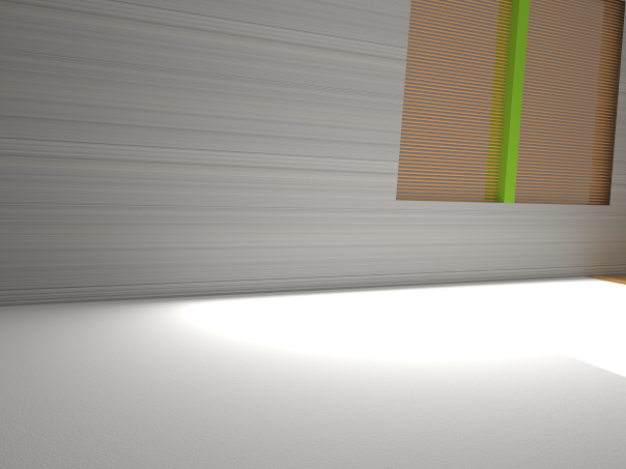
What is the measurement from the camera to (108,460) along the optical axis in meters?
3.05

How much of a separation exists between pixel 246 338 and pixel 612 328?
8.57ft

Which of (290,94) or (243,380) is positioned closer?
(243,380)

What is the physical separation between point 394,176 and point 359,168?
0.37m

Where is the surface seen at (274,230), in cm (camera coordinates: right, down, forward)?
(-27, -3, 637)

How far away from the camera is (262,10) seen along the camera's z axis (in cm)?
606

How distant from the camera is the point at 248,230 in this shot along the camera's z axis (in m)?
6.23

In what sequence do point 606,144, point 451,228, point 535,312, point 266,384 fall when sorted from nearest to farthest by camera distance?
point 266,384 < point 535,312 < point 451,228 < point 606,144

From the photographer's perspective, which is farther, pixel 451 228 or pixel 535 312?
pixel 451 228

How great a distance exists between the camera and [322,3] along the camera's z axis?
637 cm

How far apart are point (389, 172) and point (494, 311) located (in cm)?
130

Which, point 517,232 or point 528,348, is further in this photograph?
point 517,232

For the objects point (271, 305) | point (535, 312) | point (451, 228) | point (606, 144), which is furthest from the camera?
point (606, 144)

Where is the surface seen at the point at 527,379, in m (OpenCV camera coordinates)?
(1.04, 0.70, 4.65)

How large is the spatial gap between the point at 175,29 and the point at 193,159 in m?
0.85

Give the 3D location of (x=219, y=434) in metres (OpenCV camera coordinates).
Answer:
(-0.34, 0.72, 3.41)

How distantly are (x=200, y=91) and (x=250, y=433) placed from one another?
2935 mm

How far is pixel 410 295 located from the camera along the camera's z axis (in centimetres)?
682

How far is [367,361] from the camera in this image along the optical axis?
4.71 meters

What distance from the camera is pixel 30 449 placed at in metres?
3.08

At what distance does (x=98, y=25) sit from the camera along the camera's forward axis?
17.5 ft

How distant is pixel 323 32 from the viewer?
21.0 feet

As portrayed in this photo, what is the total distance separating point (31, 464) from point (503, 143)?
225 inches
